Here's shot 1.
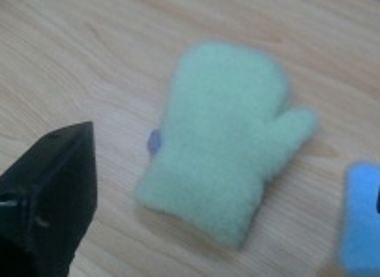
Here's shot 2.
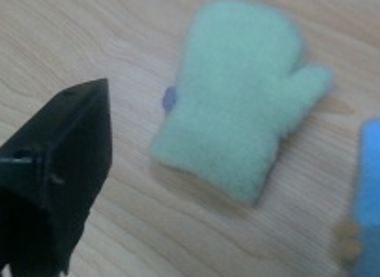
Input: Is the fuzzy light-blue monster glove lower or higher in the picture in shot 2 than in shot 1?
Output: higher
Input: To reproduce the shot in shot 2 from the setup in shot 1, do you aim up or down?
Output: down
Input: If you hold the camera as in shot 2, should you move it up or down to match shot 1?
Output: up
